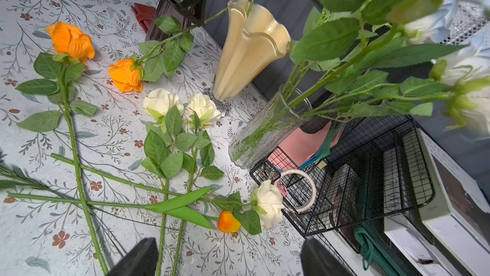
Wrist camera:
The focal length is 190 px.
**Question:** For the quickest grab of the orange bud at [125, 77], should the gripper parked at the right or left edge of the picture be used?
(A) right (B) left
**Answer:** B

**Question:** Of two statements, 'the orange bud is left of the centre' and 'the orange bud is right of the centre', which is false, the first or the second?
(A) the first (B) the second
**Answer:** B

